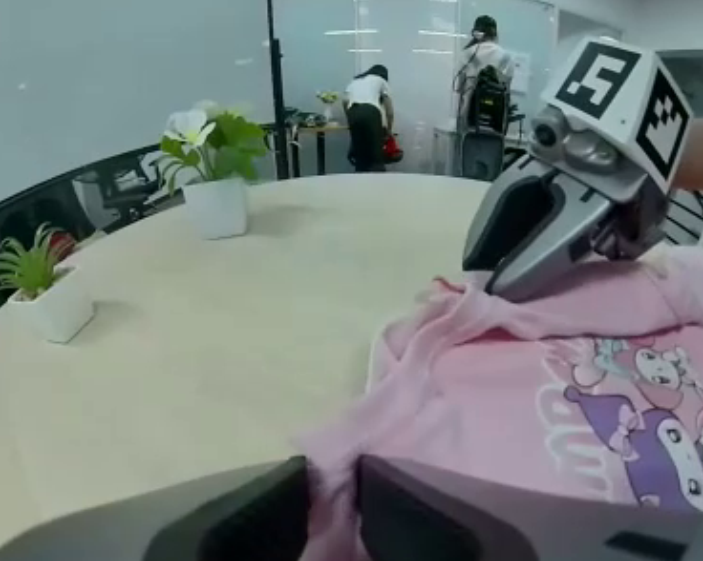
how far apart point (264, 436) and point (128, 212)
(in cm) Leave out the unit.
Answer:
129.2
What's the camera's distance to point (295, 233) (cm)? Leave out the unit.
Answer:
33.6
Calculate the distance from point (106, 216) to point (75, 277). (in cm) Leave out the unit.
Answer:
283.5
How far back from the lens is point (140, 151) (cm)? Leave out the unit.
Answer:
67.6
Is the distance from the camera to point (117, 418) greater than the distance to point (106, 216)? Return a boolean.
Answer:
False
